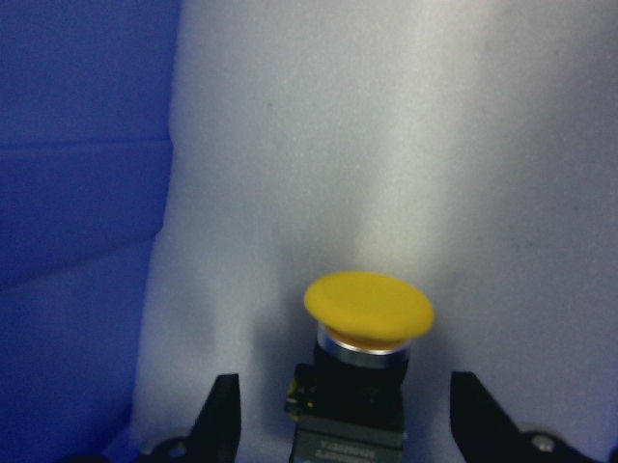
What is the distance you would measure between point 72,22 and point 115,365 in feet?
0.366

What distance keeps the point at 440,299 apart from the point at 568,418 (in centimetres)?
6.1

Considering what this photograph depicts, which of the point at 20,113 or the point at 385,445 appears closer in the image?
the point at 20,113

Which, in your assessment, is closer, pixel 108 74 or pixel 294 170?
pixel 108 74

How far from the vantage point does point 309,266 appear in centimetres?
15.8

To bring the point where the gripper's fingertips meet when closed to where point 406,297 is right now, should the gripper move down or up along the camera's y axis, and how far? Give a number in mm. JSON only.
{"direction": "up", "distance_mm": 36}

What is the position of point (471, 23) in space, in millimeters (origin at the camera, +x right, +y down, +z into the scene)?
(49, -63, 136)

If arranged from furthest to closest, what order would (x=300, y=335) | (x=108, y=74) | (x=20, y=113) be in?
(x=300, y=335)
(x=108, y=74)
(x=20, y=113)

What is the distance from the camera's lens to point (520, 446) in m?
0.106

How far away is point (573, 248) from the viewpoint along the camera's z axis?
0.144 metres

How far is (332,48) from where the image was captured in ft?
0.468

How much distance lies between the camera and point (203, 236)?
0.530 ft

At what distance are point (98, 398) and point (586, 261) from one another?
16.8 centimetres

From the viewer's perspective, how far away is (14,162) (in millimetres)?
92

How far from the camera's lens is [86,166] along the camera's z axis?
11.5cm

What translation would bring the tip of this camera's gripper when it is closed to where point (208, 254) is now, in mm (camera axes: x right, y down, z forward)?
(-49, -49, 3)

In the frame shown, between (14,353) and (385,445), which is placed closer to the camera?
(14,353)

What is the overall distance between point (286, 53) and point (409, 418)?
0.135 m

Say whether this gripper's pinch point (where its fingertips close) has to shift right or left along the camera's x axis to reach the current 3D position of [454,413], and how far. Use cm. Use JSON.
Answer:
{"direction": "right", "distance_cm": 3.5}

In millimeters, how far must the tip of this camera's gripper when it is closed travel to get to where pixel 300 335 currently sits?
25

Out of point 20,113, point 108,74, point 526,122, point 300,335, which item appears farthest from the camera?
point 300,335

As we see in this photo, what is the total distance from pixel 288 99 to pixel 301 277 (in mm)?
61

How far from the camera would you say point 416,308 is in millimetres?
145

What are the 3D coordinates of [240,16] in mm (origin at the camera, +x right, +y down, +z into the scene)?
(-23, -69, 145)

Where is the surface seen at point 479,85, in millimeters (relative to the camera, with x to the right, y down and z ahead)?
(52, -45, 139)

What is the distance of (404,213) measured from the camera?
150mm

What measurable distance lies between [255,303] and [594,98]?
0.421 ft
